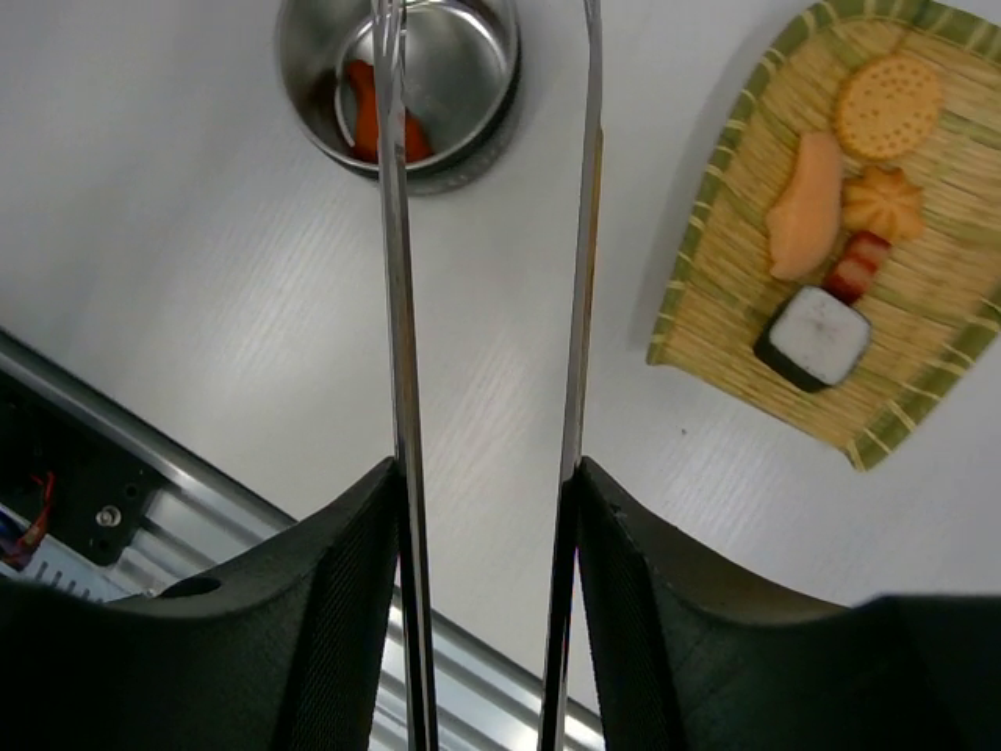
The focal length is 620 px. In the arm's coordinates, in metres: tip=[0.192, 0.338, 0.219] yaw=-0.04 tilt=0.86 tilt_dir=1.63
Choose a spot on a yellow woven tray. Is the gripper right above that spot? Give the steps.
Yellow woven tray: pixel (932, 304)
Where the gripper would land: (531, 409)
Gap right in the picture ≈ 0.205 m
Gap up in the picture ≈ 0.057 m
Picture right, in the arm's axes = (cos(yaw), sin(yaw)) = (cos(-0.04), sin(-0.04)) = (0.999, -0.040)
Picture up, in the arm's axes = (-sin(yaw), cos(yaw)) = (0.040, 0.999)
Move = gap right · picture right + gap up · picture up = 0.205 · (0.999, -0.040) + 0.057 · (0.040, 0.999) = (0.207, 0.049) m
Goal = tip + move = (0.192, 0.338) + (0.207, 0.049) = (0.399, 0.387) m
Length of the move = √(0.207² + 0.049²) = 0.213 m
Lined up (within 0.02 m)? 0.213 ≥ 0.02, so no
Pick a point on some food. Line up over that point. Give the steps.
Food: pixel (804, 219)
Where the gripper would land: (531, 409)
Gap right in the picture ≈ 0.140 m
Gap up in the picture ≈ 0.101 m
Picture right, in the arm's axes = (cos(yaw), sin(yaw)) = (cos(-0.04), sin(-0.04)) = (0.999, -0.040)
Picture up, in the arm's axes = (-sin(yaw), cos(yaw)) = (0.040, 0.999)
Move = gap right · picture right + gap up · picture up = 0.140 · (0.999, -0.040) + 0.101 · (0.040, 0.999) = (0.144, 0.095) m
Goal = tip + move = (0.192, 0.338) + (0.144, 0.095) = (0.336, 0.433) m
Length of the move = √(0.144² + 0.095²) = 0.173 m
Lined up before the move (within 0.02 m)? 0.173 ≥ 0.02, so no
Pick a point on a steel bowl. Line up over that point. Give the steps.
Steel bowl: pixel (463, 43)
Where the gripper would land: (531, 409)
Gap right in the picture ≈ -0.037 m
Gap up in the picture ≈ 0.202 m
Picture right, in the arm's axes = (cos(yaw), sin(yaw)) = (cos(-0.04), sin(-0.04)) = (0.999, -0.040)
Picture up, in the arm's axes = (-sin(yaw), cos(yaw)) = (0.040, 0.999)
Move = gap right · picture right + gap up · picture up = -0.037 · (0.999, -0.040) + 0.202 · (0.040, 0.999) = (-0.029, 0.203) m
Goal = tip + move = (0.192, 0.338) + (-0.029, 0.203) = (0.163, 0.541) m
Length of the move = √((-0.029)² + 0.203²) = 0.205 m
Lined up before the move (within 0.02 m)? 0.205 ≥ 0.02, so no
